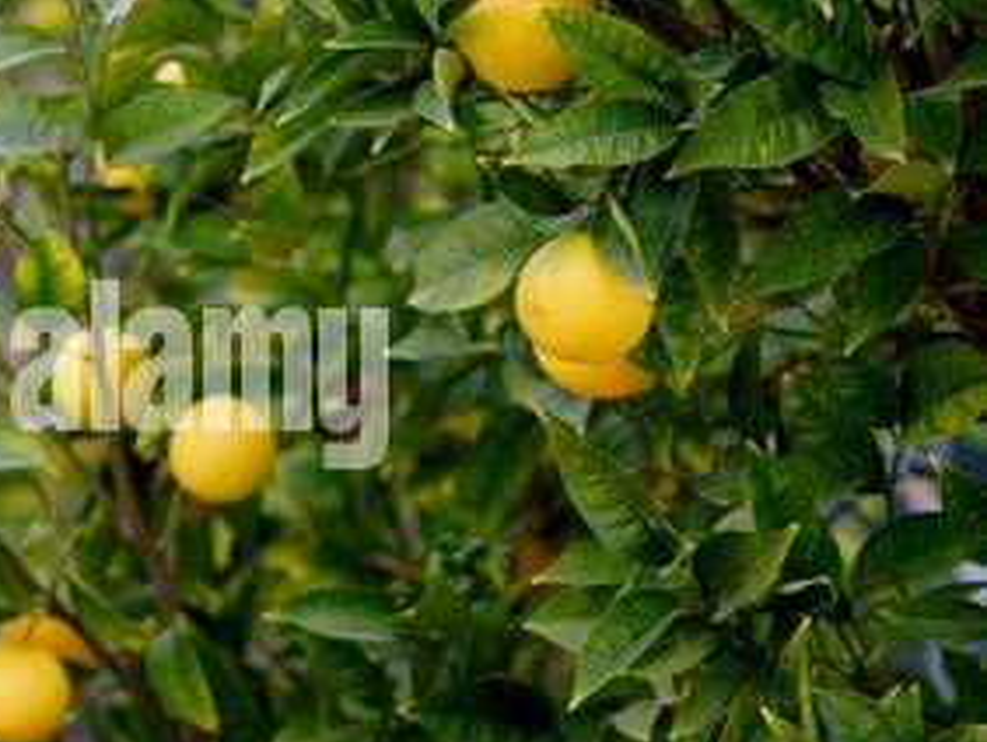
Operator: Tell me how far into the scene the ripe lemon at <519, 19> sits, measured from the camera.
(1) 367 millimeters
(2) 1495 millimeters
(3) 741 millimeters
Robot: (2) 1495 millimeters
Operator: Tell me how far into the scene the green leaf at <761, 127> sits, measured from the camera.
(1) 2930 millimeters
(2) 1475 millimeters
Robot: (2) 1475 millimeters
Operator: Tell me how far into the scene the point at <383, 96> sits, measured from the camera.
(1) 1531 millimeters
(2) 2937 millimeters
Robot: (1) 1531 millimeters
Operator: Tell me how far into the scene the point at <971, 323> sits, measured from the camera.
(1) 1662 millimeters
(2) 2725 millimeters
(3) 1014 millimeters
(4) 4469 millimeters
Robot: (1) 1662 millimeters
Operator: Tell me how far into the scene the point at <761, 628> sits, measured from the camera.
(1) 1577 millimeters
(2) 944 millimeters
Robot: (1) 1577 millimeters
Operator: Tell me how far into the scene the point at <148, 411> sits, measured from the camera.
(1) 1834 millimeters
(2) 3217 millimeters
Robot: (1) 1834 millimeters
